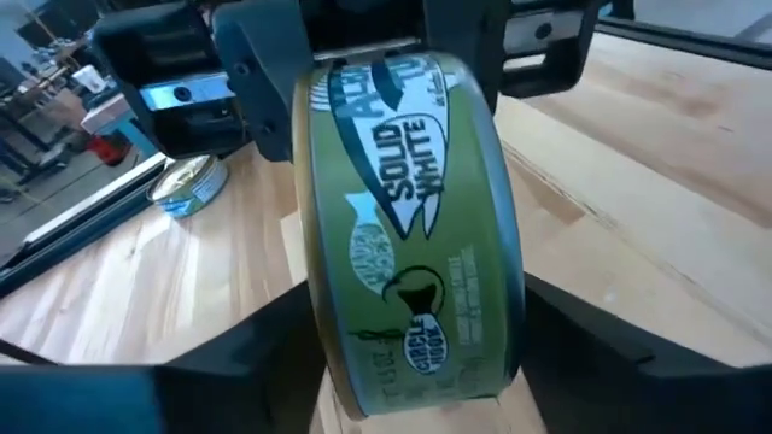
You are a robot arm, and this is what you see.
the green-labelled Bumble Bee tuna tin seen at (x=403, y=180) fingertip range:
1.8 in
